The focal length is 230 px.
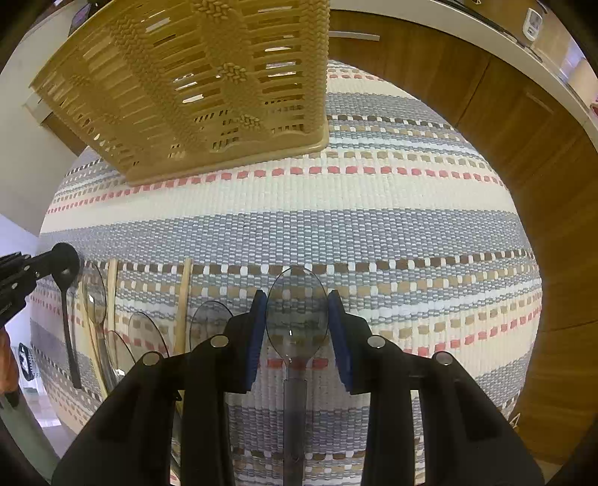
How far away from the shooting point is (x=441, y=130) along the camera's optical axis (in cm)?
16.9

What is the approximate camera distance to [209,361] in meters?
0.068

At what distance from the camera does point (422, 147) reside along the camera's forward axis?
6.47 inches

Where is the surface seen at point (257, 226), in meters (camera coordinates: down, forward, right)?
(-0.011, 0.151, -0.027)

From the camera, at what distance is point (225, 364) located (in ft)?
0.237

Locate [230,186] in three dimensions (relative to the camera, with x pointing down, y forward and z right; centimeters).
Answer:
(-4.2, 16.2, -5.0)

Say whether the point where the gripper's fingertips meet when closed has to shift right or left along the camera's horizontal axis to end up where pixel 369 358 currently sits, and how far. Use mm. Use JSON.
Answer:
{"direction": "right", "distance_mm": 25}

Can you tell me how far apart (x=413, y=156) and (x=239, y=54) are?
0.149 meters

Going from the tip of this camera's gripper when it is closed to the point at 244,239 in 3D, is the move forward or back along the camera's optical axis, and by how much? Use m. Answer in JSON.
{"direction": "forward", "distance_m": 0.020}

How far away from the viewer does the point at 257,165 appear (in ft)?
0.542

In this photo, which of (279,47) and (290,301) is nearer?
(279,47)

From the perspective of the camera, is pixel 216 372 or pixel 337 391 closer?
pixel 216 372

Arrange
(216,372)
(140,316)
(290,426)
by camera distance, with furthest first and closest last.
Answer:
(140,316) → (290,426) → (216,372)

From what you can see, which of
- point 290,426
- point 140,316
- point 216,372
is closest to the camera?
point 216,372

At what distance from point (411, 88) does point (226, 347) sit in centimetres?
46.1

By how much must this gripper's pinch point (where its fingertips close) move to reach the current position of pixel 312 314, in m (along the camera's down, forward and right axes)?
(0.005, 0.003, 0.007)

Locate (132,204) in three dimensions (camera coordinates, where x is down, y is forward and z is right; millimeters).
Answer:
(-35, 165, -147)

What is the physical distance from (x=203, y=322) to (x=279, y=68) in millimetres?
155

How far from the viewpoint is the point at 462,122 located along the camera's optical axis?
364 millimetres

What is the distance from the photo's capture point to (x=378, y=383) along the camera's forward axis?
0.198ft

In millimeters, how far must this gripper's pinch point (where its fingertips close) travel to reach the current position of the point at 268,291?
22

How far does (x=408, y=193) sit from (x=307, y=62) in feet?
0.370

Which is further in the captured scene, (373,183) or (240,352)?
(373,183)

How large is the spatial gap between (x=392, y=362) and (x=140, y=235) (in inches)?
7.43

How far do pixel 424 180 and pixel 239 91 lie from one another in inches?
5.70

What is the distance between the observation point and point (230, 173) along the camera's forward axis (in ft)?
0.541

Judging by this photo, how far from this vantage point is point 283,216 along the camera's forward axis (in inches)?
5.98
